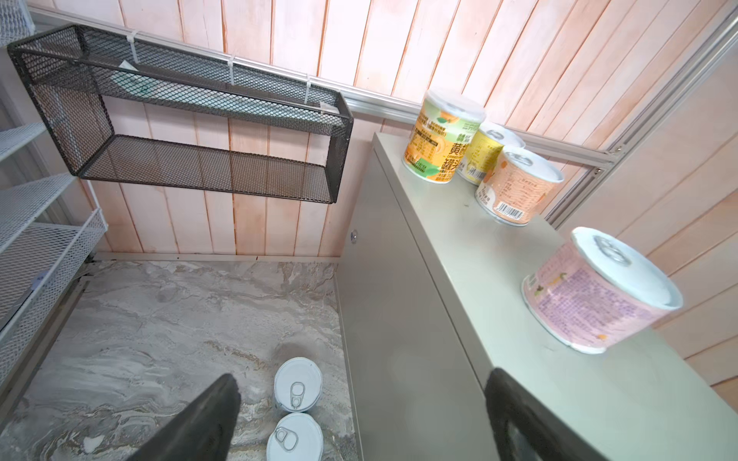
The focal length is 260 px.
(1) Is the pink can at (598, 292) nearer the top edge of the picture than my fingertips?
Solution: Yep.
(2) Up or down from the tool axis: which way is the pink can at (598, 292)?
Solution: Down.
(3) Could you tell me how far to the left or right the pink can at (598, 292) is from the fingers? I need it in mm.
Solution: Right 168 millimetres.
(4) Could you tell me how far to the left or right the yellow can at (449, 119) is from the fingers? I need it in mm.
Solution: Right 104 millimetres.
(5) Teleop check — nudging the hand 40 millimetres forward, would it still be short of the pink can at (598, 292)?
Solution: Yep.
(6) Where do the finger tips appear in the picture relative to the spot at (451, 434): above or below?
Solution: Above.
